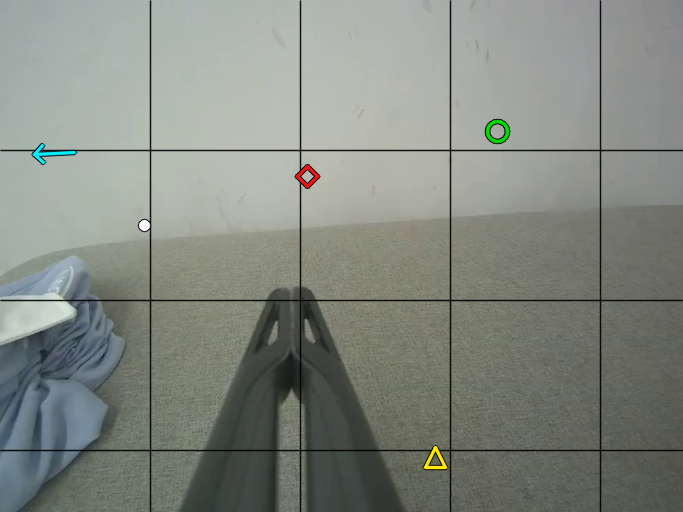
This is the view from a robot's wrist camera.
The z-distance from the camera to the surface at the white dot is 58.2cm.
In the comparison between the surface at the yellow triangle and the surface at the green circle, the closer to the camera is the surface at the yellow triangle.
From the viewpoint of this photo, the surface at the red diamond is 57.4cm away.
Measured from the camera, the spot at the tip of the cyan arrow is 48.5cm away.
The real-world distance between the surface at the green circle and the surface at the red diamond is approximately 31.2cm.
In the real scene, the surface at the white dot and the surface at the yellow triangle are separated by 57.0cm, point to point.
